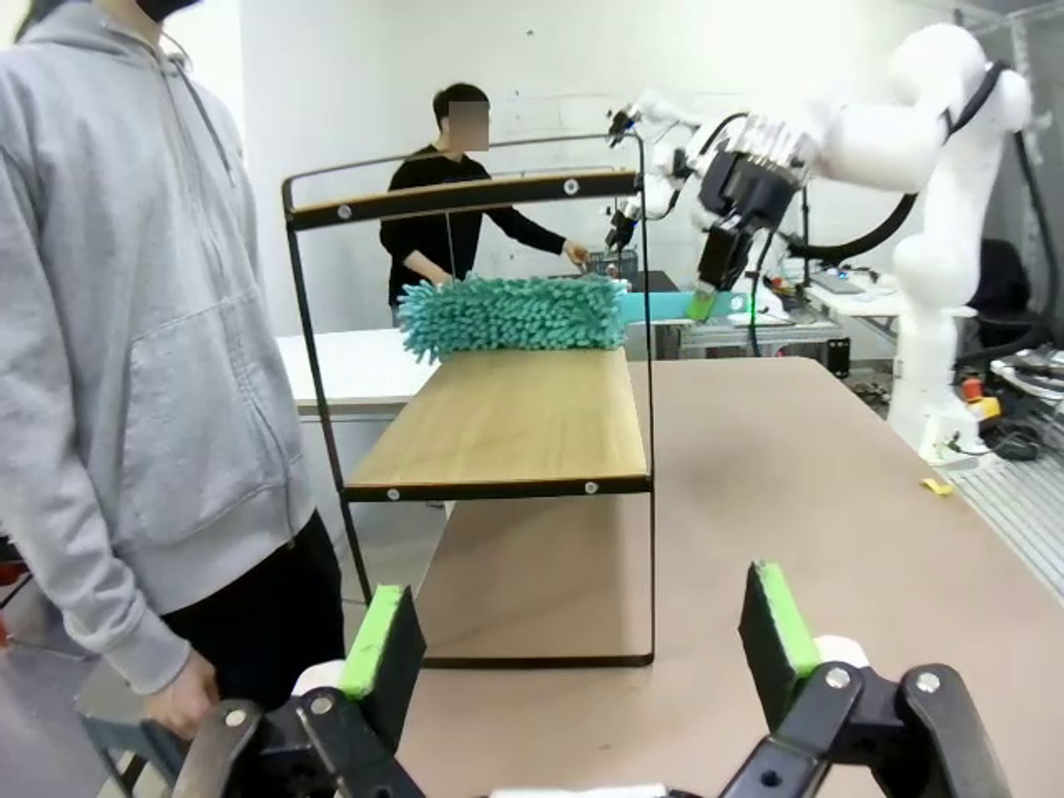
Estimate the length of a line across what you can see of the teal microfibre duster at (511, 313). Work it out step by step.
Real size ≈ 7.6 cm
Edge pixels: (510, 280), (514, 348)
Apparent size = √((514 − 510)² + (348 − 280)²) = 68 px
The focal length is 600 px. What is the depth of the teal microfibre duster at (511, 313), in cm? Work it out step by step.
Depth = focal length × real size ÷ apparent size = 600 × 7.6 ÷ 68 = 67.1 cm
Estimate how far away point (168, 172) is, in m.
0.406
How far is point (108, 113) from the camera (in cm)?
34.4
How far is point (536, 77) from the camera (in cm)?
326.1
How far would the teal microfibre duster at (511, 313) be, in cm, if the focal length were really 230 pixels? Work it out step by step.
Depth = focal length × real size ÷ apparent size = 230 × 7.6 ÷ 68 = 25.7 cm
